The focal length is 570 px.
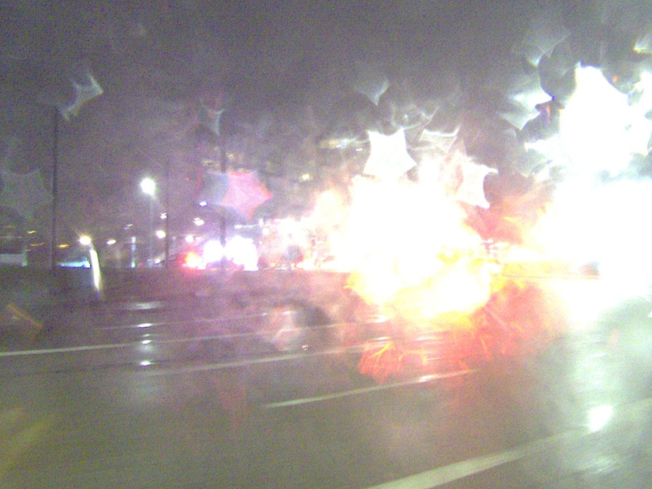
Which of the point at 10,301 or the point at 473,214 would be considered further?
the point at 473,214

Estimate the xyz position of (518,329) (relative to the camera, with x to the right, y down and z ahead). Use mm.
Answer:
(3533, 1490, 10489)

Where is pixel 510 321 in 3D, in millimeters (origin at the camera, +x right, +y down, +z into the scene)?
(3774, 1513, 11665)

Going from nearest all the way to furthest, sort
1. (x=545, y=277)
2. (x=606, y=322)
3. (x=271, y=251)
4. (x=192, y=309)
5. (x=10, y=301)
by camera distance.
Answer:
(x=606, y=322), (x=192, y=309), (x=10, y=301), (x=545, y=277), (x=271, y=251)

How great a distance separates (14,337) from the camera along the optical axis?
9006 mm

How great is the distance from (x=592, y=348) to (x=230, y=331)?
581cm

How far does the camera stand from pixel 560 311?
13610 mm

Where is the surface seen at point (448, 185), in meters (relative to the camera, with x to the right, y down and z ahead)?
(13.00, -5.98, 60.40)

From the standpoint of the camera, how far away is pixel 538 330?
10.4 metres

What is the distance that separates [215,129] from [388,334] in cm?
2261

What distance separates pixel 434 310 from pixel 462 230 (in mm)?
48730

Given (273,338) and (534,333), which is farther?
(534,333)

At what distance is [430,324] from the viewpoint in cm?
1100

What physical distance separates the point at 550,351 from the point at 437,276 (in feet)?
77.9

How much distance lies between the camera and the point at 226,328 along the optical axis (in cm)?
1012

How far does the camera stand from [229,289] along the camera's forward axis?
16945mm

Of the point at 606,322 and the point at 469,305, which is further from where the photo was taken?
the point at 469,305

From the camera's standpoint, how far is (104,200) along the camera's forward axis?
73.2m

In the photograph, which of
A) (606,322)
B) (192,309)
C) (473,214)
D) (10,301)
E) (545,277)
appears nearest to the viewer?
(606,322)

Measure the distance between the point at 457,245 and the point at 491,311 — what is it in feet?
159

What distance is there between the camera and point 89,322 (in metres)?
10.8

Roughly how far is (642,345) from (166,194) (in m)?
43.3

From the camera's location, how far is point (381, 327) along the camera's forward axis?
416 inches
